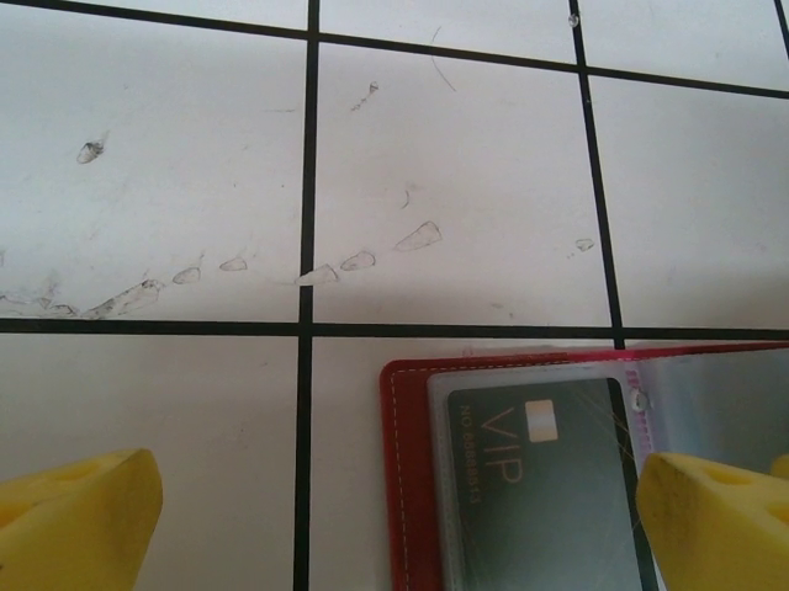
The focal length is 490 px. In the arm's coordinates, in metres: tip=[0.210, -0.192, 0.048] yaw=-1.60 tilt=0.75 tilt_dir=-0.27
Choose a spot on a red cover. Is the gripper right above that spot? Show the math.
Red cover: pixel (411, 491)
Going straight down, the gripper lands at: (364, 461)
Offset right in the image ≈ 0.012 m
Offset up in the image ≈ -0.008 m
Image right, in the arm's axes = (cos(yaw), sin(yaw)) = (cos(-1.60), sin(-1.60)) = (-0.029, -1.000)
Image up, in the arm's axes = (-sin(yaw), cos(yaw)) = (1.000, -0.029)
Move = offset right * image right + offset up * image up = 0.012 * (-0.029, -1.000) + (-0.008) * (1.000, -0.029) = (-0.008, -0.012) m
New position = tip + move = (0.210, -0.192) + (-0.008, -0.012) = (0.202, -0.204) m
Distance to move = sqrt((-0.008)^2 + (-0.012)^2) = 0.014 m
Lined up (within 0.02 m)? 0.014 < 0.02, so yes
